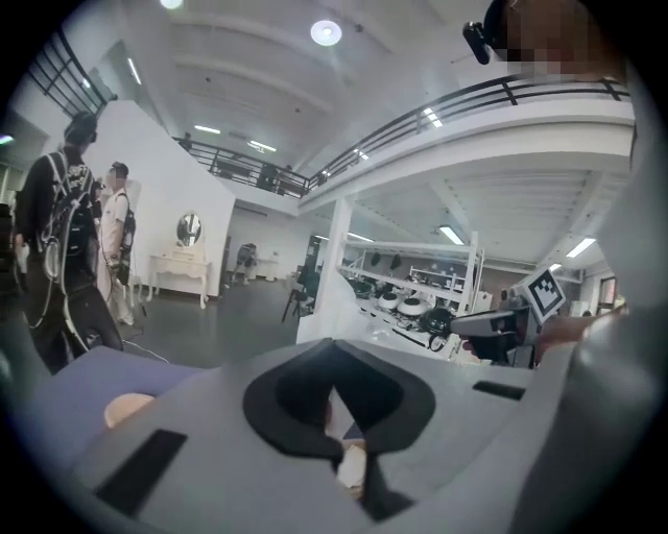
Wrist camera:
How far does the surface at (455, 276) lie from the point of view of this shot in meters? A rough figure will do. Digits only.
5.3
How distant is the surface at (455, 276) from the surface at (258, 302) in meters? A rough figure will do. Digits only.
6.9
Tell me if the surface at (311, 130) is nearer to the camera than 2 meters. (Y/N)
N.
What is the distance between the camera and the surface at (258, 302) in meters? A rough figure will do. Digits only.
3.2
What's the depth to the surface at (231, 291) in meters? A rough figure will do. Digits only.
3.4
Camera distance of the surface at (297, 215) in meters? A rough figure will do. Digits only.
4.7
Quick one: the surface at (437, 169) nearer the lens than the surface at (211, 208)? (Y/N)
Y.
